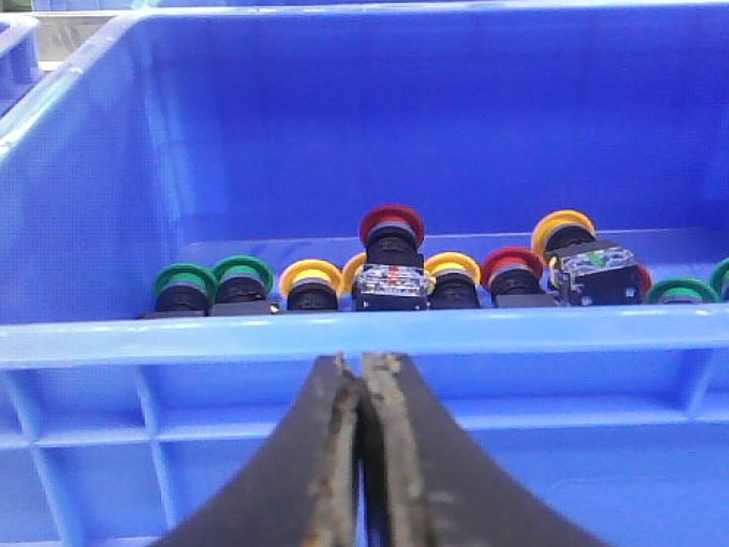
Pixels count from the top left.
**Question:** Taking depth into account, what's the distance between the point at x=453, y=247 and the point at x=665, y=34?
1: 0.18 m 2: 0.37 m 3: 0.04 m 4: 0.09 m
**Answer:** 1: 0.18 m

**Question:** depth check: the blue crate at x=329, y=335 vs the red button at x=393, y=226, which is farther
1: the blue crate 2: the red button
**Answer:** 2: the red button

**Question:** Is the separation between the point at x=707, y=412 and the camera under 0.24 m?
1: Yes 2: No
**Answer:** 1: Yes

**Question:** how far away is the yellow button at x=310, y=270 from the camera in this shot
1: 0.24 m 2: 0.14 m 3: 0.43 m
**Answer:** 3: 0.43 m

